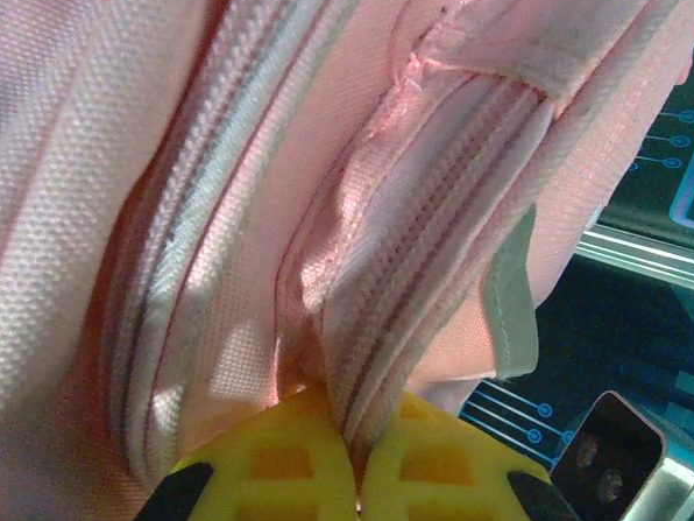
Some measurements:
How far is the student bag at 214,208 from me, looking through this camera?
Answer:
Looks like 2.7 in.
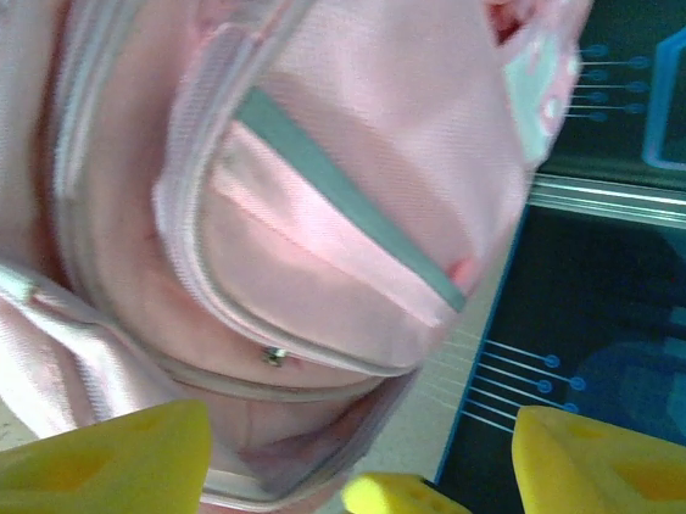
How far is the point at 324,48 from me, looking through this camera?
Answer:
Looks like 5.2 in.
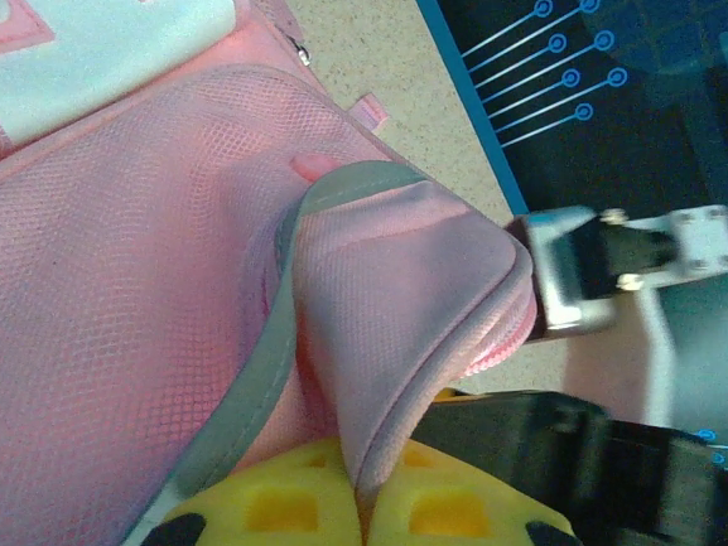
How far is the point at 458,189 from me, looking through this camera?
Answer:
Looks like 19.1 in.
